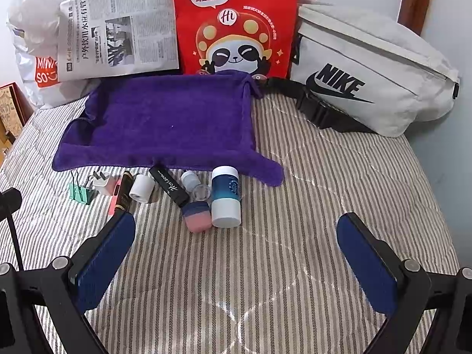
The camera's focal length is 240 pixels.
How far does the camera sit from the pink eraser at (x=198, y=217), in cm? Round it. around 28 cm
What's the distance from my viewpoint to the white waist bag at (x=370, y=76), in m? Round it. around 0.35 m
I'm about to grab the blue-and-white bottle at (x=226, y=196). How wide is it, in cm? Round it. around 4 cm
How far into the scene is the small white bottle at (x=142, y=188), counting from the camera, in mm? around 298 mm
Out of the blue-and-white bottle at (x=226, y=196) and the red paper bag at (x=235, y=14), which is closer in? the blue-and-white bottle
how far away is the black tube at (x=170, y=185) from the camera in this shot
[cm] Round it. around 32 cm
